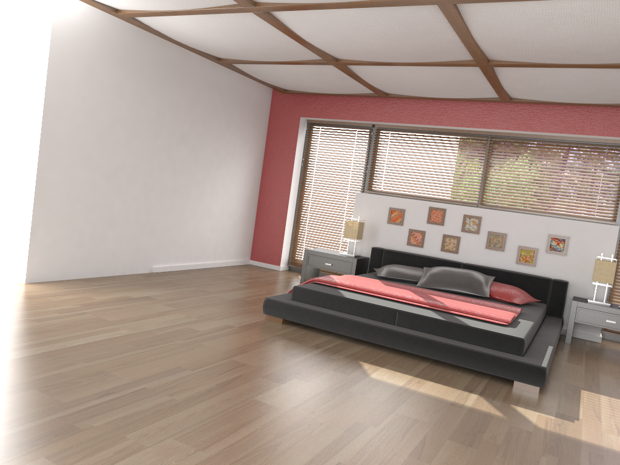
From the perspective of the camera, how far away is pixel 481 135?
20.8ft

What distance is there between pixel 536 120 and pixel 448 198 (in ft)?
4.30

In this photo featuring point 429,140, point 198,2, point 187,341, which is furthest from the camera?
point 429,140

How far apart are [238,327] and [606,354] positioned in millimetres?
3425

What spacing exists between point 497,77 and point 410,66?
80cm

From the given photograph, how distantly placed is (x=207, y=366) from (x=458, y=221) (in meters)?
3.88

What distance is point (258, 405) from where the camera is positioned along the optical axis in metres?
2.69

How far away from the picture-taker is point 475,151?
250 inches

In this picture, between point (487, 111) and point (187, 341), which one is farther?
point (487, 111)

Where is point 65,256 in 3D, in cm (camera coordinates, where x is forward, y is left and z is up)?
(490, 223, -22)

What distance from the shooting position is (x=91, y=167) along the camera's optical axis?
4.99 m

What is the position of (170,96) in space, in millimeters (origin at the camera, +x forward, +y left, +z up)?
(5739, 1492, 1453)

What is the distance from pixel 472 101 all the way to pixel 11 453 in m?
5.45

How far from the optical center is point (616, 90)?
182 inches

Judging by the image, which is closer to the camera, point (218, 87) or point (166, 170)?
point (166, 170)

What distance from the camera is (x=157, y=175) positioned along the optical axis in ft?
18.9

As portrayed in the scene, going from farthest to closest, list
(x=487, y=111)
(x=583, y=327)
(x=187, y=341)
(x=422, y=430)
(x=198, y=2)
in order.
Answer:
(x=487, y=111)
(x=583, y=327)
(x=198, y=2)
(x=187, y=341)
(x=422, y=430)

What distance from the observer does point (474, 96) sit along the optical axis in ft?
18.9

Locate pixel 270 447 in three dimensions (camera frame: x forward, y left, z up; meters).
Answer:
(2.27, 0.17, -0.91)

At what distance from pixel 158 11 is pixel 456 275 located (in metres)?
3.66

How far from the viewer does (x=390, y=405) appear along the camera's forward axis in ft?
9.63

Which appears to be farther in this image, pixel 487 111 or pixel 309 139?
pixel 309 139

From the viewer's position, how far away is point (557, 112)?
227 inches
